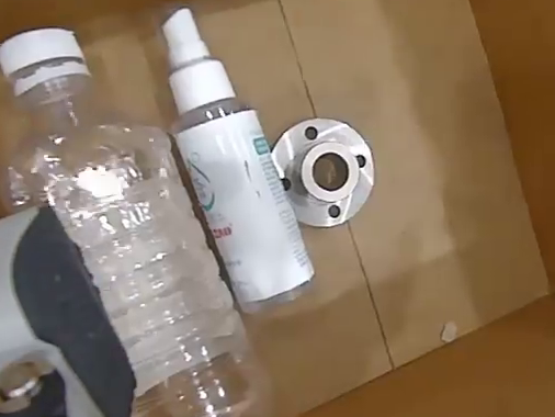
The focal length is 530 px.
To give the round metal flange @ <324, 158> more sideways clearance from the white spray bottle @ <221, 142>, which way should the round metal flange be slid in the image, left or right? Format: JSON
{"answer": "right"}
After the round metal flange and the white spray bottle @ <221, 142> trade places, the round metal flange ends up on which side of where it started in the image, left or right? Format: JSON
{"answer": "left"}
